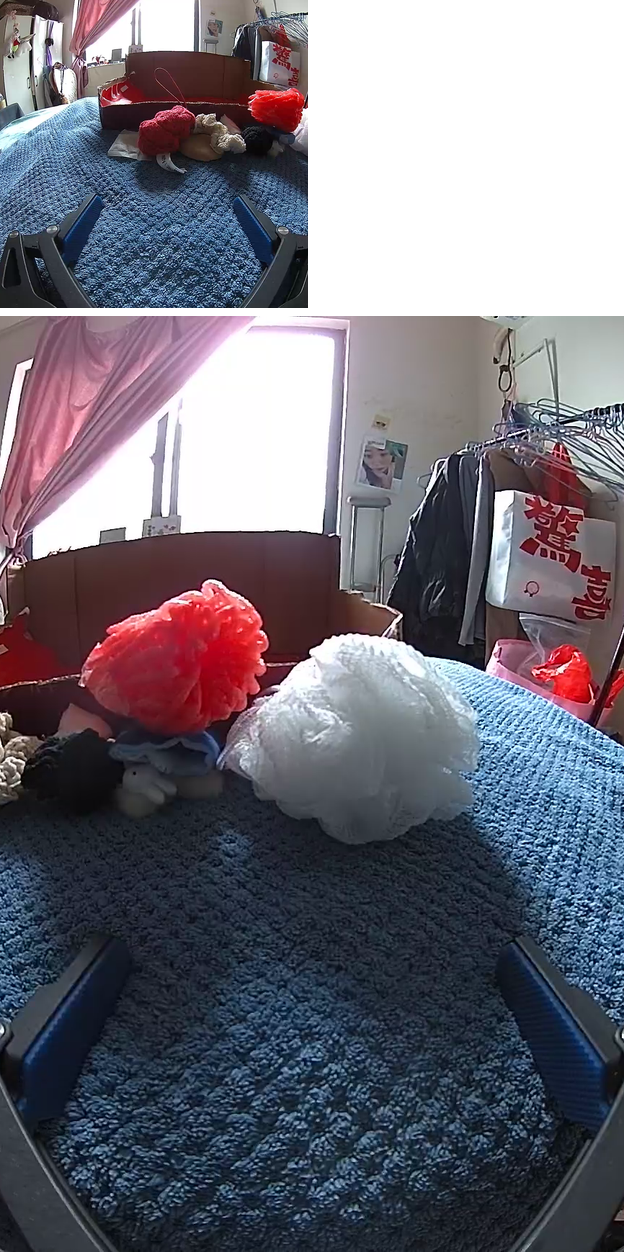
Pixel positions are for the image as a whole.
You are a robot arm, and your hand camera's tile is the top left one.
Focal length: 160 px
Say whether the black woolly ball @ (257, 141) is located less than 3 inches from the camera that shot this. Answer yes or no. No
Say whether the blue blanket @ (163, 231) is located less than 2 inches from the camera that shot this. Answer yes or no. No
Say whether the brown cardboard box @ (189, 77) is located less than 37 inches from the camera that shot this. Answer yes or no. Yes
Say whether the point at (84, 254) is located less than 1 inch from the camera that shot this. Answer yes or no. No
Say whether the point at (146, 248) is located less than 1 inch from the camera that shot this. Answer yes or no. No
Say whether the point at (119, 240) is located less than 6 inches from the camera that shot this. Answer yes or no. Yes
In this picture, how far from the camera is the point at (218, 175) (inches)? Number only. 4.7
